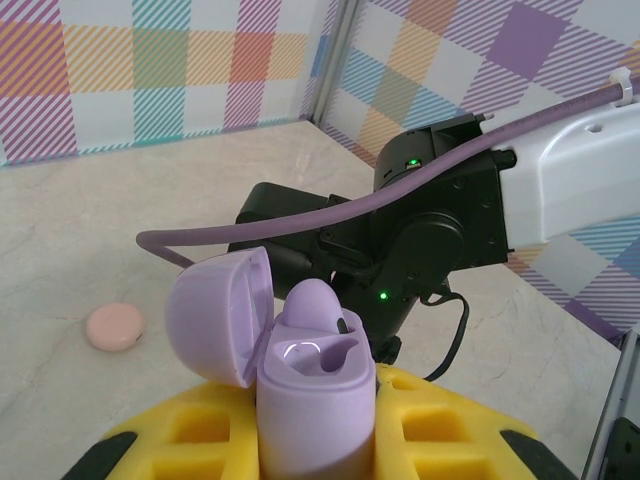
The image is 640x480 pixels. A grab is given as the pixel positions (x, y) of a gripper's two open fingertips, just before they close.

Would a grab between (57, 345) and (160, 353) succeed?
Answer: No

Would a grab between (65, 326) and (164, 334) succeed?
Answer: Yes

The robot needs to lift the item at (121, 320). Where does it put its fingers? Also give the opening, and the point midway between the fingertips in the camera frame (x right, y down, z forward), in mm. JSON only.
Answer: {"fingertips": [[74, 337], [155, 325]], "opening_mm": 71, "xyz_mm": [-191, 87, 377]}

